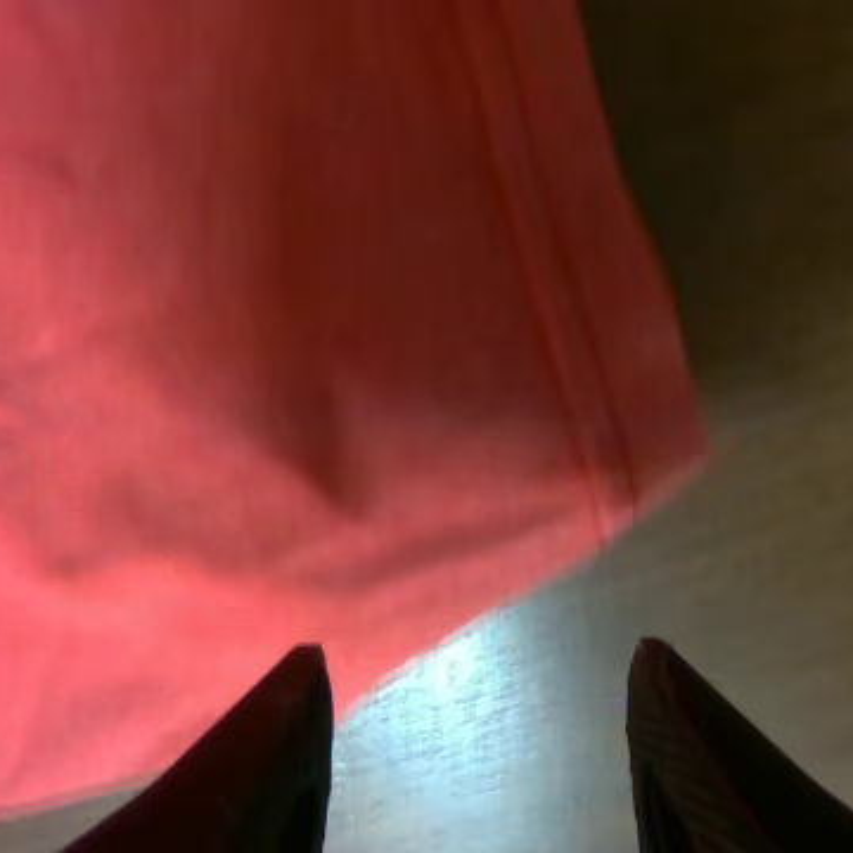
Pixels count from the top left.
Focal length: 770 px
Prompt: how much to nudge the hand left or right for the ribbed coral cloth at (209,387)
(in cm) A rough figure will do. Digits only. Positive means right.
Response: -4

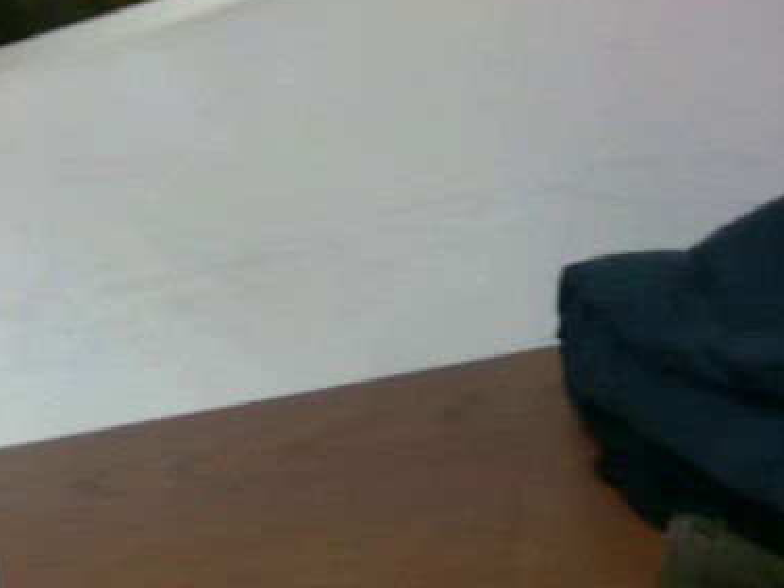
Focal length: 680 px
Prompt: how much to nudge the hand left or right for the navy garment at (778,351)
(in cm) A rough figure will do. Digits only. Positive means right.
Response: +21

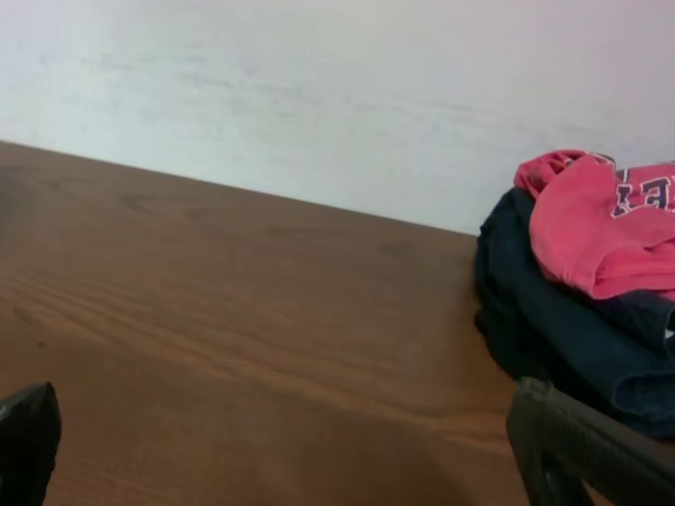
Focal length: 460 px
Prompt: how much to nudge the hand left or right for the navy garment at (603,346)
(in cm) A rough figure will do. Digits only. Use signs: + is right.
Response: +21

